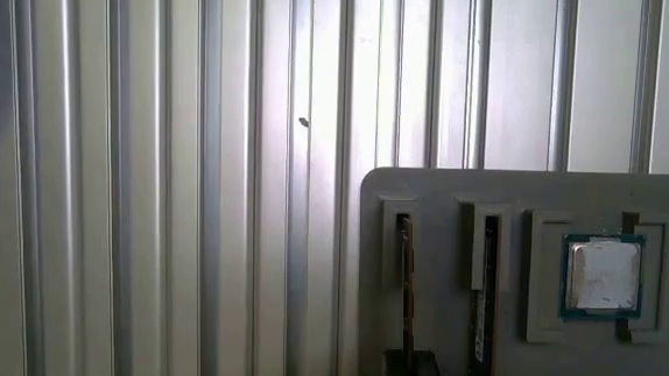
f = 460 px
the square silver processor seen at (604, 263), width roughly 3.2 centimeters
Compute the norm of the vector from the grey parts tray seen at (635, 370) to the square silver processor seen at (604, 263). roughly 5.9 centimeters
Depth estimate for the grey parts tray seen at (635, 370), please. roughly 21.3 centimeters
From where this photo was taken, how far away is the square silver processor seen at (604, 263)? roughly 19.5 centimeters
